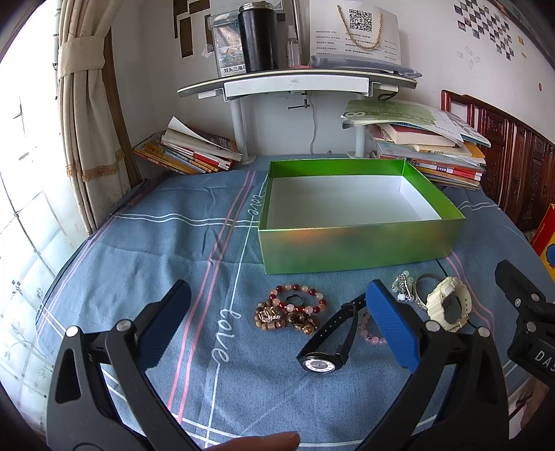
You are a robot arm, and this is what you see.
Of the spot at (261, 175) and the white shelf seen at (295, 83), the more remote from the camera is the spot at (261, 175).
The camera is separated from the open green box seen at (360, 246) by 229mm.
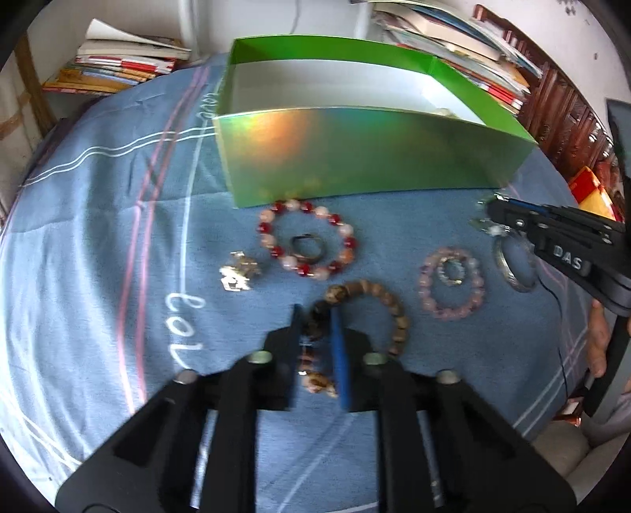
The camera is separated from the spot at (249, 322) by 125mm.
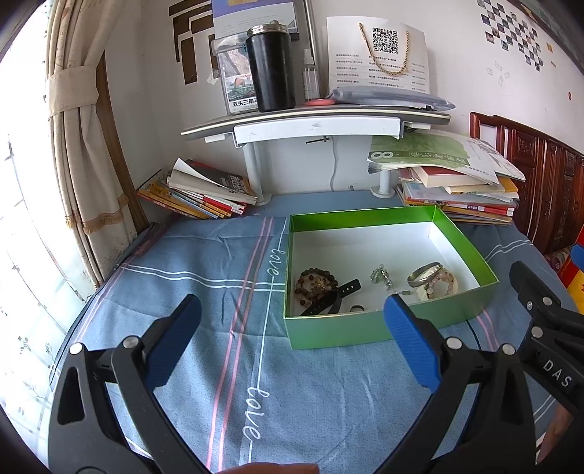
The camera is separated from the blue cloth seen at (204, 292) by 347mm.
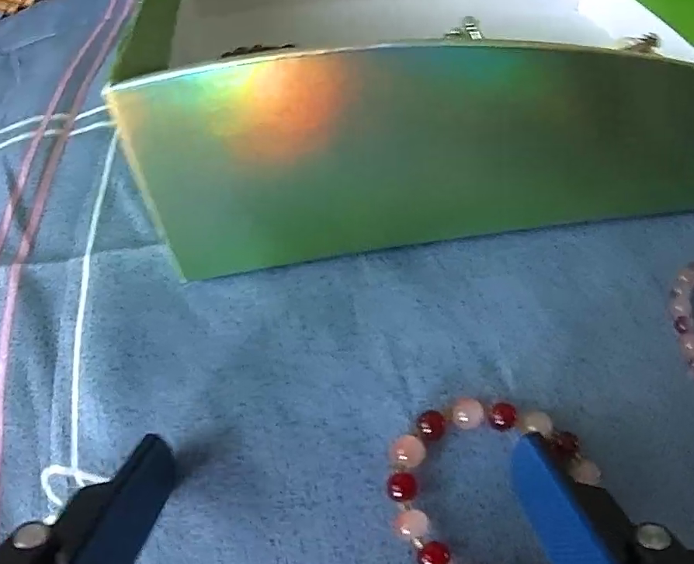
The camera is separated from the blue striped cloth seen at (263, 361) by 131mm.
